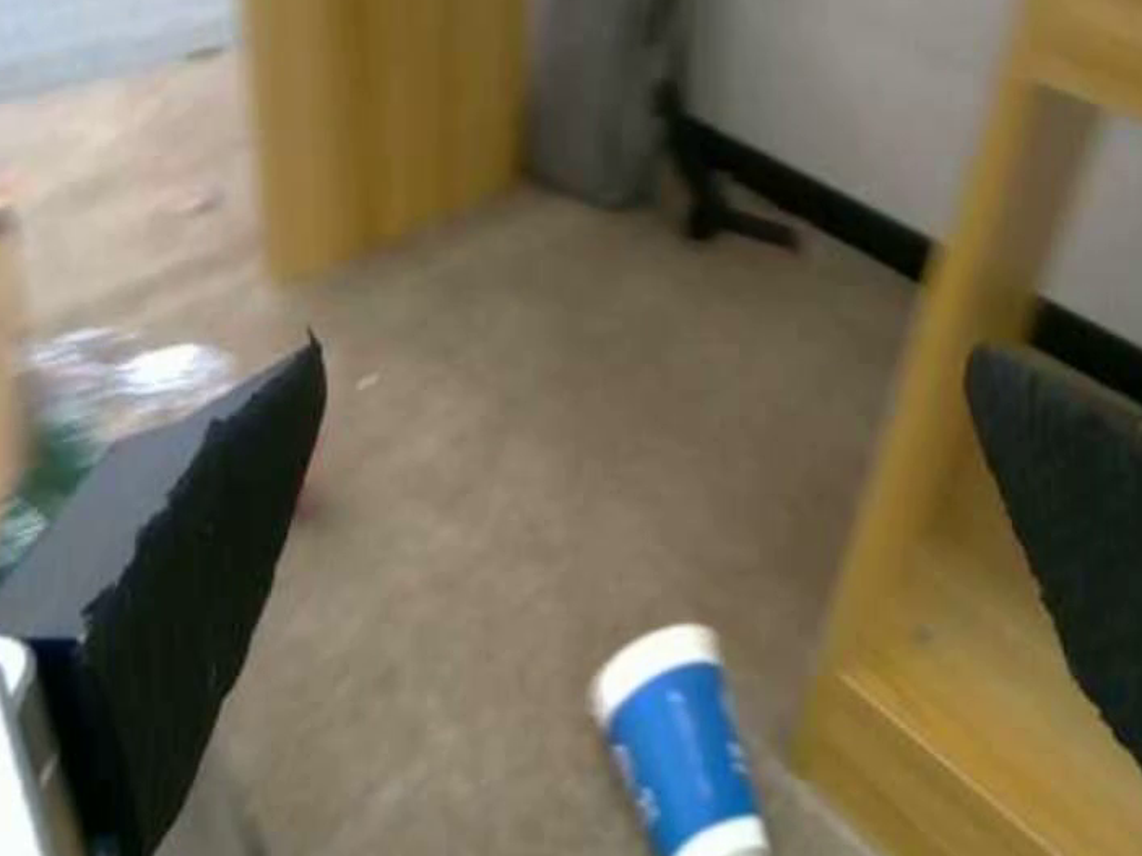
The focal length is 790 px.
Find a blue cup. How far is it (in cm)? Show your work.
Location: (681, 752)
Edges: (621, 777), (742, 745)
Apparent size = √((742 - 621)² + (777 - 745)²) = 125 px
Actual size ≈ 8.1 cm
Distance from the camera = focal length · actual size / apparent size = 790 · 8.1 / 125 = 51.2 cm
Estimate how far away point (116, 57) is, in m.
1.34
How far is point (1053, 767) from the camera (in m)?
0.47
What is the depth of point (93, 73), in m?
1.28
